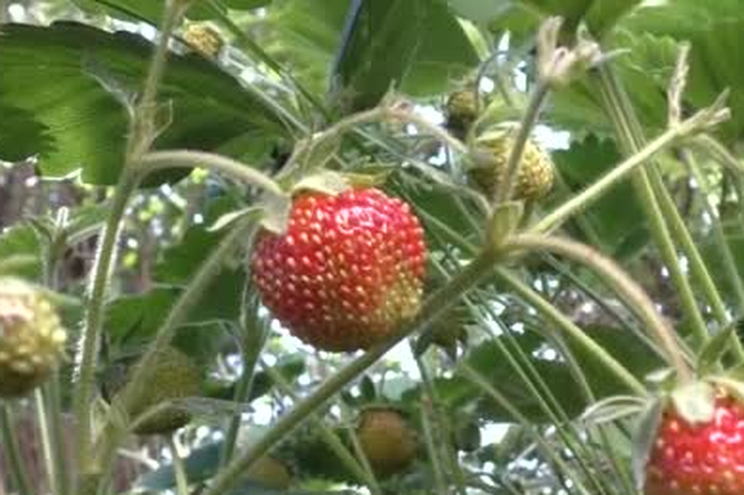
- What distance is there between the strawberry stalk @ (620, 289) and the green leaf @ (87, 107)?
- It's about 4 in.
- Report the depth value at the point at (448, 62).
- 13 in, roughly.
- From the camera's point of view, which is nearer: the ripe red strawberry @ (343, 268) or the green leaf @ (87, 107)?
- The ripe red strawberry is nearer.
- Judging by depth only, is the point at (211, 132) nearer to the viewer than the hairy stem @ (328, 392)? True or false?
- false
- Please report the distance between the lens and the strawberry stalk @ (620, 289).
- 8 in, roughly.
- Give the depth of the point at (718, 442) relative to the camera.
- Depth: 8 in.
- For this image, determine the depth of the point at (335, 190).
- 9 in or so.
